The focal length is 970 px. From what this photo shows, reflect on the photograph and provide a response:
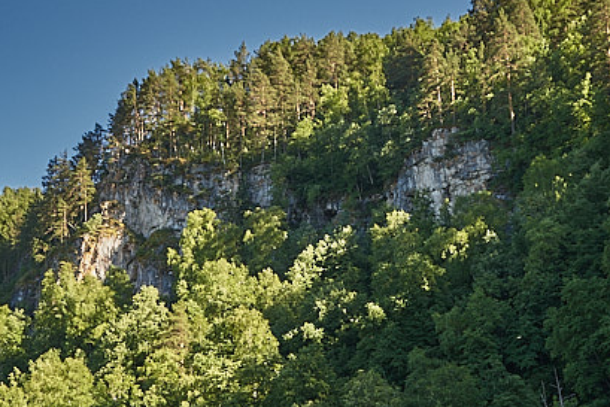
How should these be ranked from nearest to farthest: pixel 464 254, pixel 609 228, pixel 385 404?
1. pixel 385 404
2. pixel 609 228
3. pixel 464 254

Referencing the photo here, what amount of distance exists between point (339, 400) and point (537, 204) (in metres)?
26.1

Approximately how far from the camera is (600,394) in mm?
54040

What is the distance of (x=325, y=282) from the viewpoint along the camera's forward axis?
3054 inches

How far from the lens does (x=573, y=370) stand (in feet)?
179

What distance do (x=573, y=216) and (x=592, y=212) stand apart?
1.29 m

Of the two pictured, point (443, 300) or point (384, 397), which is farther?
point (443, 300)

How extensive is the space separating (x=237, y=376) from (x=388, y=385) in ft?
49.6

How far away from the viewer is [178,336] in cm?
7616

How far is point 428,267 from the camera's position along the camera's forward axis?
70.6m

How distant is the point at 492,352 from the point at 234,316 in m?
22.5

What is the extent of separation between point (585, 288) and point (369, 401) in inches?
637

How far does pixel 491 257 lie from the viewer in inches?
2744

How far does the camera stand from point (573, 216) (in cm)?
6513

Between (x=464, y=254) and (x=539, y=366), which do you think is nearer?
(x=539, y=366)

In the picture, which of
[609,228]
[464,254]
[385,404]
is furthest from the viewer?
[464,254]

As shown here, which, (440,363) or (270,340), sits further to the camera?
(270,340)

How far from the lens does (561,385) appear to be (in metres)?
56.7

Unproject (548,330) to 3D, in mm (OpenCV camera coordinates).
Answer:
(15084, 7872, 59691)

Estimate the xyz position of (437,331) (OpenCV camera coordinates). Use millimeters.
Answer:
(8860, 8568, 64391)

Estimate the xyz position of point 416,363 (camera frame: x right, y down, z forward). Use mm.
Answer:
(6526, 9312, 56223)

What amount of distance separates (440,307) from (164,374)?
19.8 metres

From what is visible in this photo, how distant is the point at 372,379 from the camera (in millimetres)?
51428
